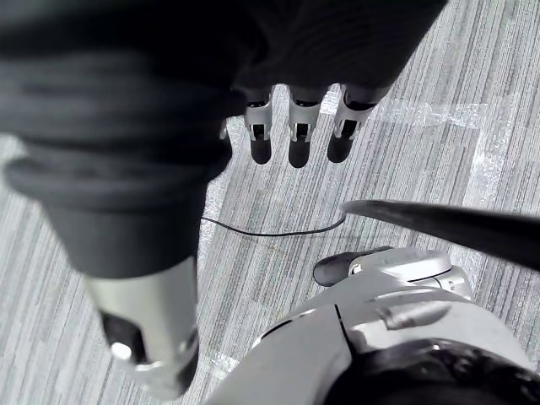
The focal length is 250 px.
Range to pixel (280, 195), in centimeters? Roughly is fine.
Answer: around 61 cm
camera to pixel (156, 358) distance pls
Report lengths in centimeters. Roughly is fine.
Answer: around 8 cm
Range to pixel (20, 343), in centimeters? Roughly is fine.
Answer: around 77 cm
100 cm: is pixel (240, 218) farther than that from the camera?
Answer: nope
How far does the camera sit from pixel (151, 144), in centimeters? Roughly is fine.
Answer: around 5 cm
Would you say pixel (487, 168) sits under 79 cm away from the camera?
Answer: yep
